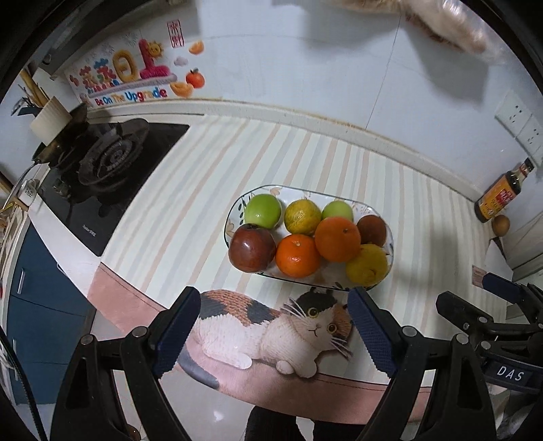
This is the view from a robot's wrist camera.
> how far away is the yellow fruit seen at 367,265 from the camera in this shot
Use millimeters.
The depth is 253 mm.
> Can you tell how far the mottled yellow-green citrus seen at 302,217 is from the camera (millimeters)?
The mottled yellow-green citrus seen at 302,217 sits about 295 mm away.
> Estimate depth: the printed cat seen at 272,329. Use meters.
0.283 m.
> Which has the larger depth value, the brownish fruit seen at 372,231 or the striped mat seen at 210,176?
Looks like the striped mat.
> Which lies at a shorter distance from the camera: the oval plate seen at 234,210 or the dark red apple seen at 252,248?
The dark red apple is the nearer one.
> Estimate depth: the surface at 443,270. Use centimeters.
Depth: 31.2 cm.
